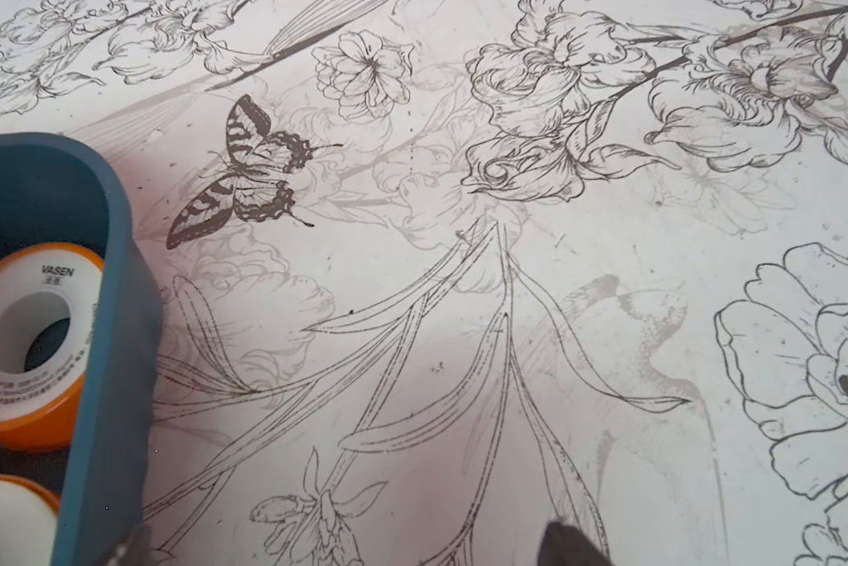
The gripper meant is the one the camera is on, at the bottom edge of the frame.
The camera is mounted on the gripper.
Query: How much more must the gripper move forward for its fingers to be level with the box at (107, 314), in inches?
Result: about 2.8 inches
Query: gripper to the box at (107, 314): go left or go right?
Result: left
